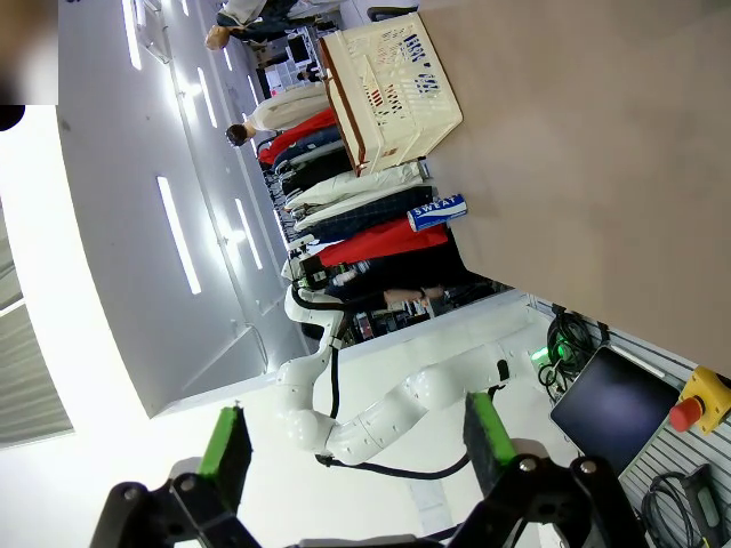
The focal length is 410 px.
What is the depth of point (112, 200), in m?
2.411
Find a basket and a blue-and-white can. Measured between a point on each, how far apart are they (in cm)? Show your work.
Basket: at (390, 91), depth ≈ 70.3 cm
Blue-and-white can: at (450, 208), depth ≈ 91.4 cm
Offset across the image ≈ 23.7 cm
Depth offset = 91.4 - 70.3 = 21.1 cm
Total distance = √(offset across the image² + depth offset²) = √(23.7² + 21.1²) = 31.7 cm
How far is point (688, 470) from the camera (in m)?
0.480
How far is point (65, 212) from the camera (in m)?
1.914
